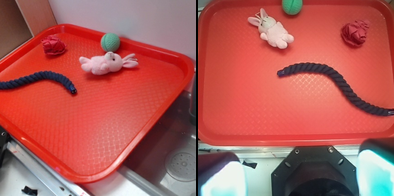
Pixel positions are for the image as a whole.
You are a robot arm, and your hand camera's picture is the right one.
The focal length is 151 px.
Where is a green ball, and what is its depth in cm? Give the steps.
Pixel: (292, 3)
Endpoints: (281, 3), (302, 3)
Size in pixels = 302 - 281 = 21 px
Real size ~ 4.0 cm
Distance = focal length * real size / size in pixels = 151 * 4.0 / 21 = 28.8 cm
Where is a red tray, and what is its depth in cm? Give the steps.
Pixel: (232, 107)
Endpoints: (299, 13), (299, 145)
Size in pixels = 145 - 13 = 132 px
Real size ~ 25.7 cm
Distance = focal length * real size / size in pixels = 151 * 25.7 / 132 = 29.4 cm
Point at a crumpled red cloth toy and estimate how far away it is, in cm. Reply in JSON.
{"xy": [355, 33], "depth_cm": 26.0}
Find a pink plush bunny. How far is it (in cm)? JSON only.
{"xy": [273, 31], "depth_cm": 26.4}
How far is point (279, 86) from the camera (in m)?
0.287
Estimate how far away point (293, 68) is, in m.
0.283
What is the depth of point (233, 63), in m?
0.289
